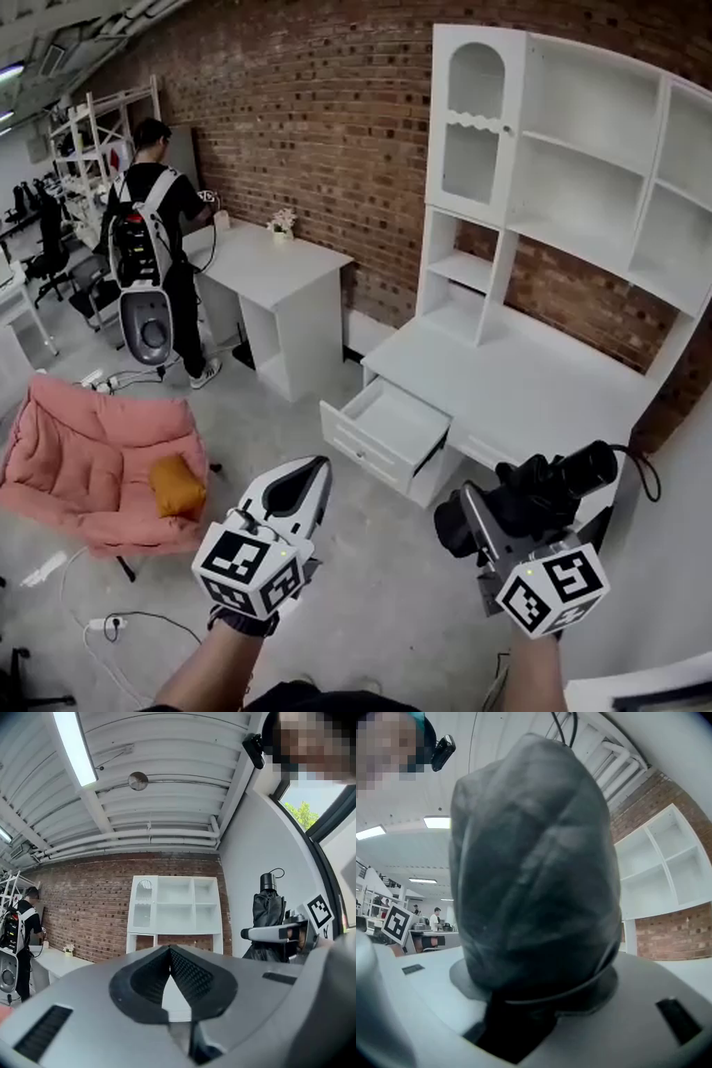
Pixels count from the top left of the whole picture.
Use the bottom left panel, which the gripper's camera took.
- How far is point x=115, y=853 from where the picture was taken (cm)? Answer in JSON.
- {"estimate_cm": 165.4}
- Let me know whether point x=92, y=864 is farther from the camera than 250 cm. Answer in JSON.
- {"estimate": false}
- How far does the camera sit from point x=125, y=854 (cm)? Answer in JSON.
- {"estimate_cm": 165.7}
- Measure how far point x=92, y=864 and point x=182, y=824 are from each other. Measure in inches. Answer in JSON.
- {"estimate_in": 69.8}
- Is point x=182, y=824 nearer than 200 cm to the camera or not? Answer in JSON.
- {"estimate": true}
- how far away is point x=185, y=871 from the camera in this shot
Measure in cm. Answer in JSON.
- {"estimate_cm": 160.6}
